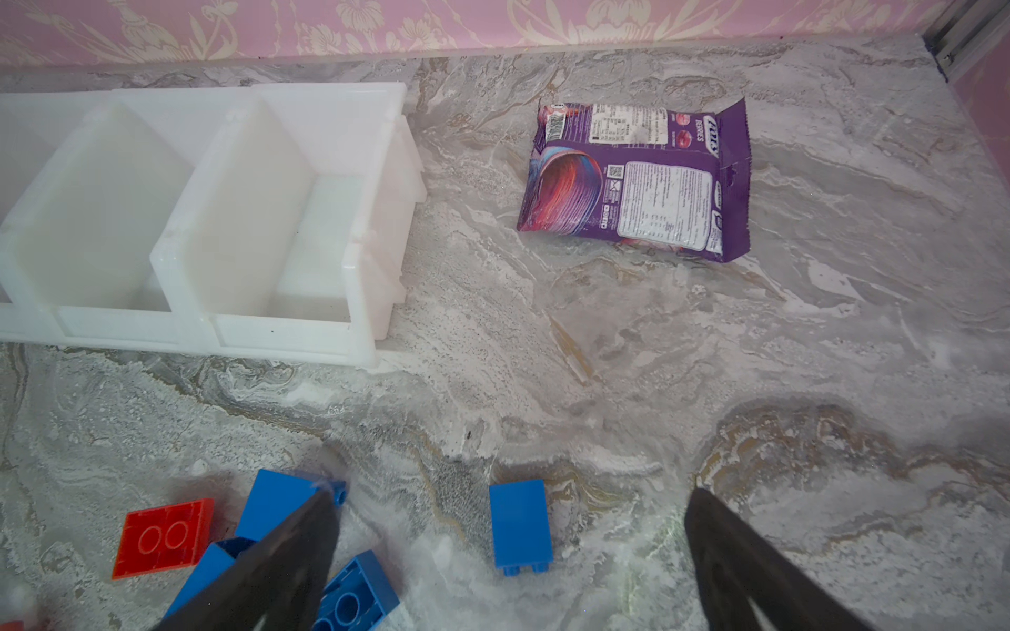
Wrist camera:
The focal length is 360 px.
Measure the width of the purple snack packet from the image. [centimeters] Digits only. 16.0
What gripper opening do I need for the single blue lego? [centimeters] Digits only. 3.1
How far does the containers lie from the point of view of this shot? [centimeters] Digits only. 23.0
